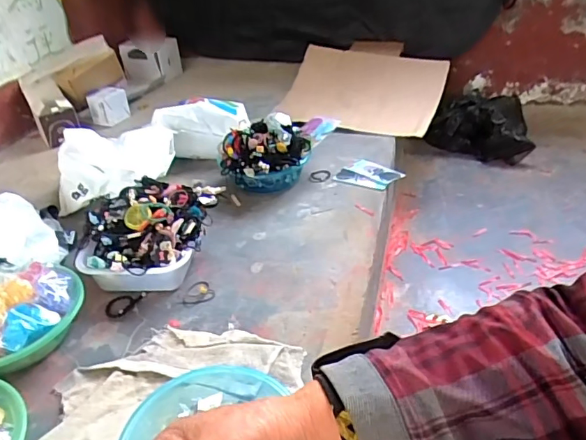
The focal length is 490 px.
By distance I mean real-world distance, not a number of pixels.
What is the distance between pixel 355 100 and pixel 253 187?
2.603 ft

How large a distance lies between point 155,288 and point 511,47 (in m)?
1.67

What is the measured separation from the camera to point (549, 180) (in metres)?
1.52

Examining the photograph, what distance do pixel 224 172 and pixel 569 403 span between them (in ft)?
3.10

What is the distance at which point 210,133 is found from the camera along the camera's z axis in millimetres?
1339

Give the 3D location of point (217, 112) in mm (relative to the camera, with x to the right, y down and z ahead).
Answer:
(-204, -287, 1314)

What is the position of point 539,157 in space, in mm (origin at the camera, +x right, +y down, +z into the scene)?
(808, -205, 1643)

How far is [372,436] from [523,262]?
1.08m

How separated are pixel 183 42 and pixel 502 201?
1.64m

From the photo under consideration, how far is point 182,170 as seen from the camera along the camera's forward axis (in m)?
1.38

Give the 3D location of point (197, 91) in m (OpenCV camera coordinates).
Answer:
(-0.447, -0.598, 2.277)

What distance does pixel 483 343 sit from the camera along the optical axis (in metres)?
0.31

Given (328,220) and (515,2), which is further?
(515,2)

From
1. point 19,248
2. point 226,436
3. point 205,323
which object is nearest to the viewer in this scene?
point 226,436

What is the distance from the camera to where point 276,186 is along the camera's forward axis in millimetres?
1206

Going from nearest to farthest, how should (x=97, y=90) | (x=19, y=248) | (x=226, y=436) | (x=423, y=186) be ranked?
(x=226, y=436)
(x=19, y=248)
(x=423, y=186)
(x=97, y=90)

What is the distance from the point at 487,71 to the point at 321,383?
1959mm

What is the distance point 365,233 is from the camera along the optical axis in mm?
1048

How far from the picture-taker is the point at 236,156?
3.812ft

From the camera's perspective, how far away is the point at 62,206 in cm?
119.8

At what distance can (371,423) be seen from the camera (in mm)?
286

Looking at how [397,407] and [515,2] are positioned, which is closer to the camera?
[397,407]

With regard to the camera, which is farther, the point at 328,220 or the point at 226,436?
the point at 328,220
